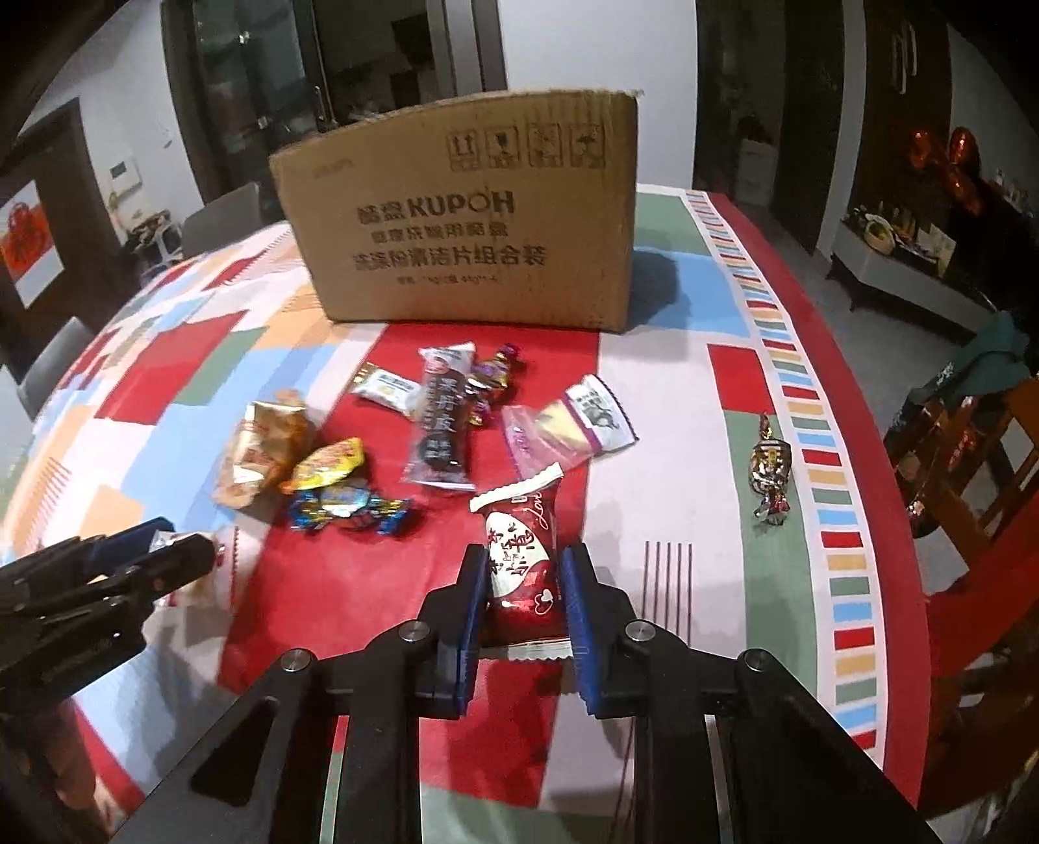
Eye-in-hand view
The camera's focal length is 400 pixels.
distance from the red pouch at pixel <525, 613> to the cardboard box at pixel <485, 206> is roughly 198 millimeters
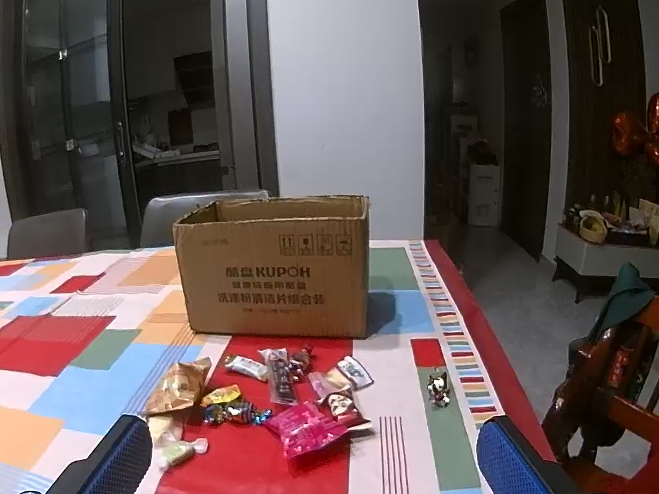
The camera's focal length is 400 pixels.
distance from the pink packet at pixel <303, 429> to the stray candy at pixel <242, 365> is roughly 137 millimeters
